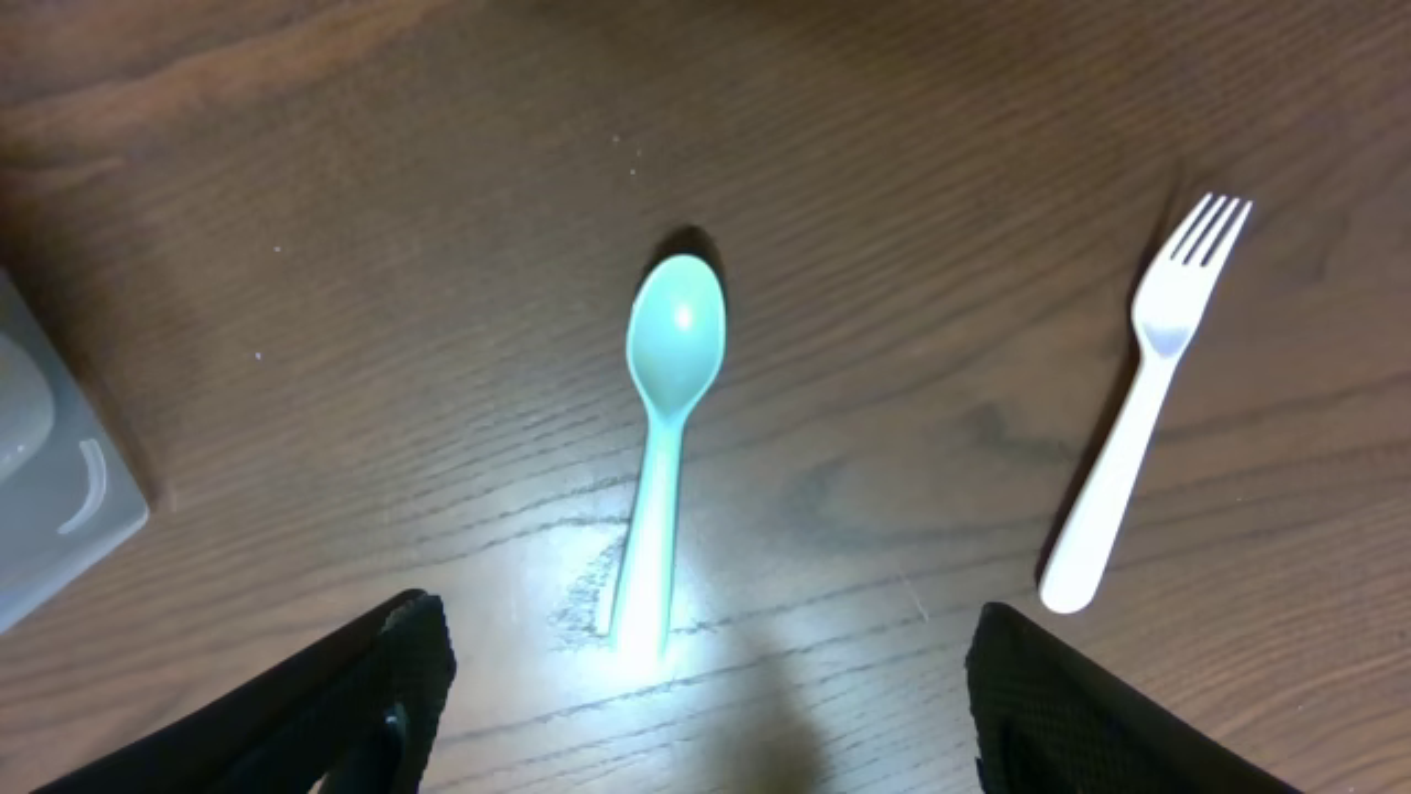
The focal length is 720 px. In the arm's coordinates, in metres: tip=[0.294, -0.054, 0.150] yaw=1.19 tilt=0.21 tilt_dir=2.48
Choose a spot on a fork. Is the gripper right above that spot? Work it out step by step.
Fork: at (1178, 283)
Where the gripper would land: (674, 396)
Gap right in the picture ≈ 0.172 m
Gap up in the picture ≈ 0.040 m
Picture right, in the arm's axes = (cos(yaw), sin(yaw)) = (cos(1.19), sin(1.19)) = (0.372, 0.928)
Picture up, in the arm's axes = (-sin(yaw), cos(yaw)) = (-0.928, 0.372)
Move = gap right × picture right + gap up × picture up = 0.172 × (0.372, 0.928) + 0.040 × (-0.928, 0.372) = (0.027, 0.174) m
Goal = tip + move = (0.294, -0.054) + (0.027, 0.174) = (0.321, 0.120) m
Length of the move = √(0.027² + 0.174²) = 0.176 m
Lined up (within 0.02 m)? 0.176 ≥ 0.02, so no
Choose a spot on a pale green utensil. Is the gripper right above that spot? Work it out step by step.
Pale green utensil: at (677, 307)
Where the gripper would land: (674, 396)
Gap right in the picture ≈ 0.001 m
Gap up in the picture ≈ 0.030 m
Picture right, in the arm's axes = (cos(yaw), sin(yaw)) = (cos(1.19), sin(1.19)) = (0.372, 0.928)
Picture up, in the arm's axes = (-sin(yaw), cos(yaw)) = (-0.928, 0.372)
Move = gap right × picture right + gap up × picture up = 0.001 × (0.372, 0.928) + 0.030 × (-0.928, 0.372) = (-0.027, 0.012) m
Goal = tip + move = (0.294, -0.054) + (-0.027, 0.012) = (0.267, -0.042) m
Length of the move = √((-0.027)² + 0.012²) = 0.030 m
Lined up (within 0.02 m)? 0.030 ≥ 0.02, so no
